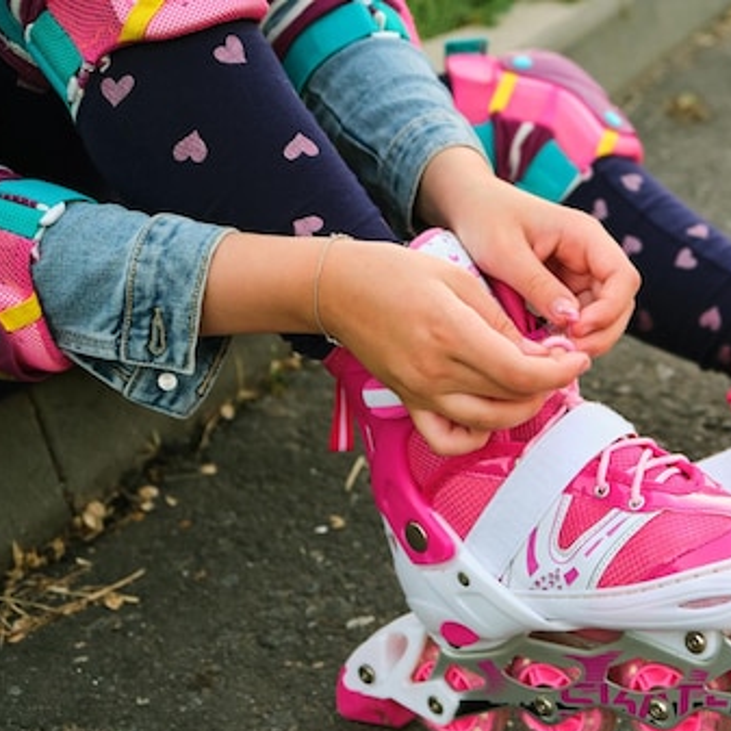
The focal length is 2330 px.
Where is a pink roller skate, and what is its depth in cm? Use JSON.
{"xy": [584, 593], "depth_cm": 120.8}
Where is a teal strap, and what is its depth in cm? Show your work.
Position in the image: (55, 55)
Opposite edges: (37, 16), (74, 105)
Apparent size = √((74 - 37)² + (105 - 16)²) = 96 px
Actual size ≈ 5.0 cm
Distance = focal length × actual size / apparent size = 2330 × 5.0 / 96 = 121.4 cm
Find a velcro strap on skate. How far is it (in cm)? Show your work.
Position in the image: (543, 480)
Opposite edges: (478, 556), (606, 408)
Apparent size = √((606 - 478)² + (556 - 408)²) = 196 px
Actual size ≈ 10.2 cm
Distance = focal length × actual size / apparent size = 2330 × 10.2 / 196 = 121.3 cm
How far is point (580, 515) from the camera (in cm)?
121.9
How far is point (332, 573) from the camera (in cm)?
147.5
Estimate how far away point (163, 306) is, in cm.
117.8
